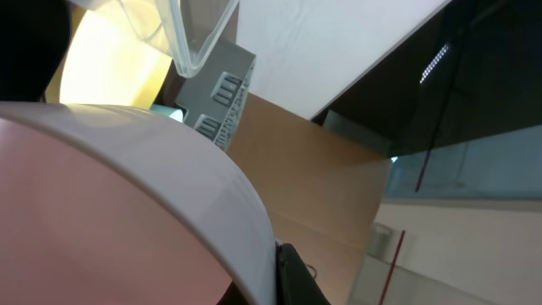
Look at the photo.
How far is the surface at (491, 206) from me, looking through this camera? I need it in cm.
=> Approximately 186 cm.
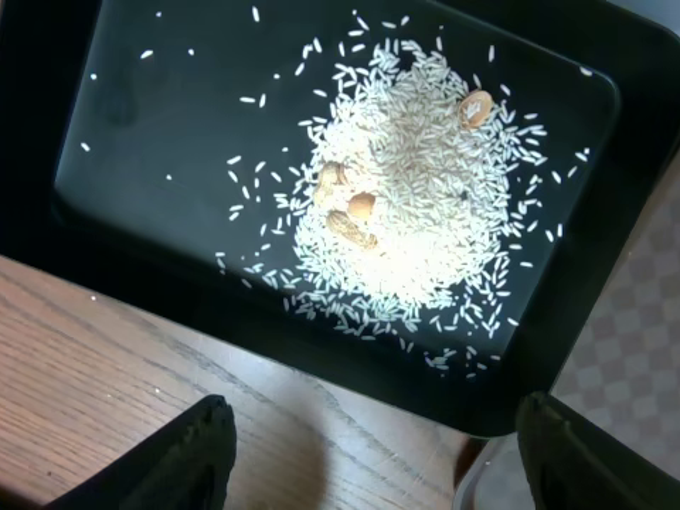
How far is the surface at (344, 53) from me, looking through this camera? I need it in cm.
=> Approximately 22 cm.
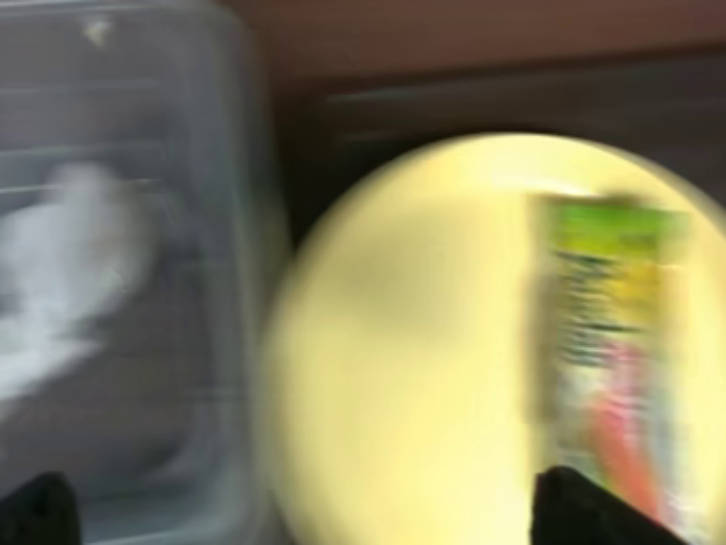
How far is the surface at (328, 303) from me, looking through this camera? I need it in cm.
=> Approximately 23 cm.
